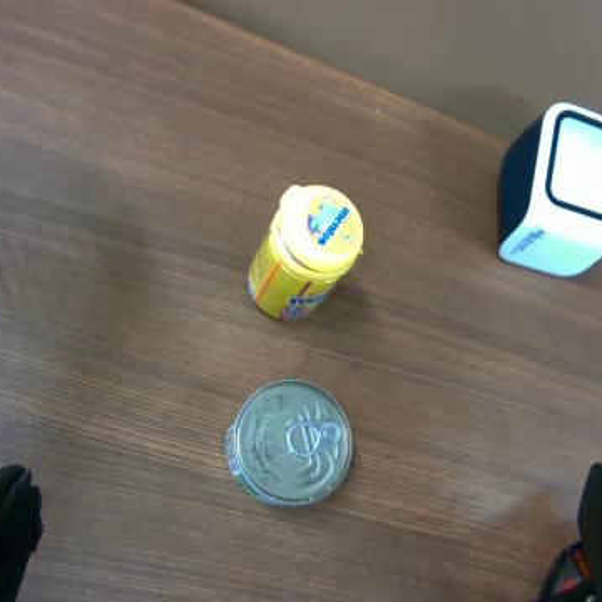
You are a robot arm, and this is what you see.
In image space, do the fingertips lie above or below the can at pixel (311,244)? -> Below.
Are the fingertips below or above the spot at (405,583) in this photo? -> Above.
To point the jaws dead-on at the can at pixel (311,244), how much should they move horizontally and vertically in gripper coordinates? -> 0.001 m to the right and 0.035 m down.
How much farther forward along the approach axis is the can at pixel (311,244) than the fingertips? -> Around 0.223 m.
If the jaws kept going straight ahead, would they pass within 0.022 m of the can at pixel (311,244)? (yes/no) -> No.
